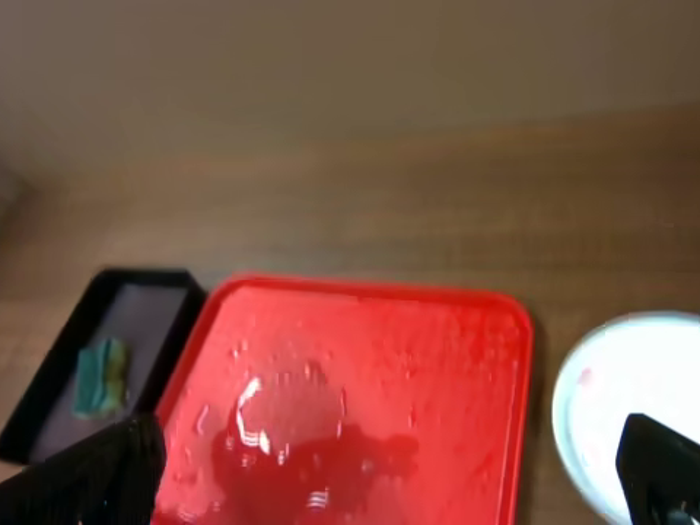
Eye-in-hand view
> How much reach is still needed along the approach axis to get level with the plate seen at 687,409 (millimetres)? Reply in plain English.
Projected onto the approach axis, the distance from the fingertips to the plate seen at 687,409 comes to 240 mm.
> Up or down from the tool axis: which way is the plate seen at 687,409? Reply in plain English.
To aim directly at the plate seen at 687,409, the end effector must shift, in its own frame, down.
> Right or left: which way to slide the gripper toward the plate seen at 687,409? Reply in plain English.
With respect to the fingers, the plate seen at 687,409 is located on the right.
